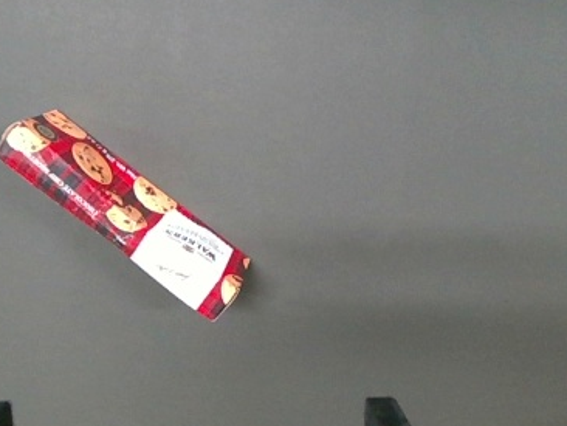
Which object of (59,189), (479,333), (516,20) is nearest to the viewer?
(59,189)

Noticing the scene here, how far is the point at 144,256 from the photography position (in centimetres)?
53.3

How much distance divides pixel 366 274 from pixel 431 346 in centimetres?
10.3

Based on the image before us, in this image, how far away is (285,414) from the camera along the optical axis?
625 mm

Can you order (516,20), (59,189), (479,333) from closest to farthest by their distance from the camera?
(59,189)
(516,20)
(479,333)

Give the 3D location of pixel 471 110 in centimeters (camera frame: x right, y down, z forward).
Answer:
(17.2, -9.4, 56.8)

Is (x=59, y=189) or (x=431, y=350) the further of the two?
(x=431, y=350)

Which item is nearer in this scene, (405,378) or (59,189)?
(59,189)

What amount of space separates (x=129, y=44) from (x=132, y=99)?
5.0cm

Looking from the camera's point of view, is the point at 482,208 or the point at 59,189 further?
the point at 482,208

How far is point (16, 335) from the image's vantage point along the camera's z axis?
578 millimetres

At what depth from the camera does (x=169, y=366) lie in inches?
23.62

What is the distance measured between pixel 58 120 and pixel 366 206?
29.5cm

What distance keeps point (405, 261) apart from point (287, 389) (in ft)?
0.58

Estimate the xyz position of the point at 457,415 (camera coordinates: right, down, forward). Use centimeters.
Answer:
(18.0, 21.1, 64.3)

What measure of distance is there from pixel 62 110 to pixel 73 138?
0.03m

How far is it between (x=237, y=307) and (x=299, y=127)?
0.19 metres

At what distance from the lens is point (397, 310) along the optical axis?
1.992ft

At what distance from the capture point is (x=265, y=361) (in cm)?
60.9

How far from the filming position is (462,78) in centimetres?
56.1

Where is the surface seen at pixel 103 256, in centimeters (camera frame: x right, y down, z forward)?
(-17.5, 4.2, 57.0)

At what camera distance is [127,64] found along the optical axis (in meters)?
0.53

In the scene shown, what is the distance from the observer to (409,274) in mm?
599
